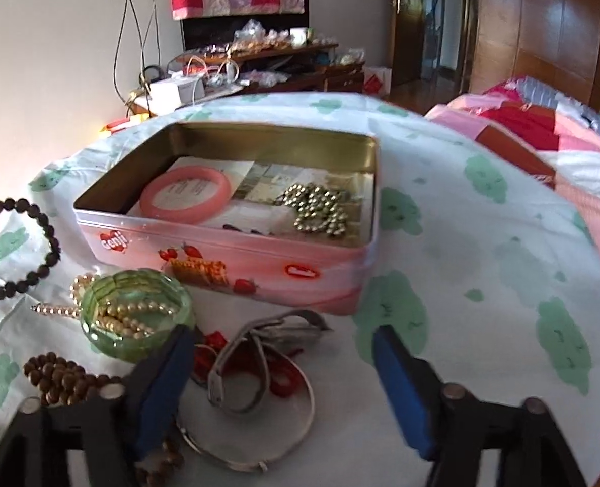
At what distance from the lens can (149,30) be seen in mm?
1116

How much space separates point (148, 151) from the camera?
24.4 cm

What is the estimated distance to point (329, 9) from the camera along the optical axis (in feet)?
5.92

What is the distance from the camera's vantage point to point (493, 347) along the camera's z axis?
0.455ft

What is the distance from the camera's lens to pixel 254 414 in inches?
4.79

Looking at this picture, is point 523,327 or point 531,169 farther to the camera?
point 531,169

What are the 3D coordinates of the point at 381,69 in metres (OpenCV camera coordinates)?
(0.771, -1.593, 2.444)

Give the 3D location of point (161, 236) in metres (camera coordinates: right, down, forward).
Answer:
(-0.075, -0.004, 0.156)

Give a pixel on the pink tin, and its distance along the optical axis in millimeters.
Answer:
(235,259), 154 millimeters

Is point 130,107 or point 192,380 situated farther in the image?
point 130,107

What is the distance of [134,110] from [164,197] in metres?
1.39

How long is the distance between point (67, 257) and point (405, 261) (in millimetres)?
244

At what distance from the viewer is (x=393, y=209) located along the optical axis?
0.23m

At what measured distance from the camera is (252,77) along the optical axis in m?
1.32

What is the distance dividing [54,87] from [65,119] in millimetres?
177

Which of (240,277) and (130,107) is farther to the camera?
(130,107)

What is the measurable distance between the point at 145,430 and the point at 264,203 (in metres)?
0.20

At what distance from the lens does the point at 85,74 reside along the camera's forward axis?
101.4 centimetres
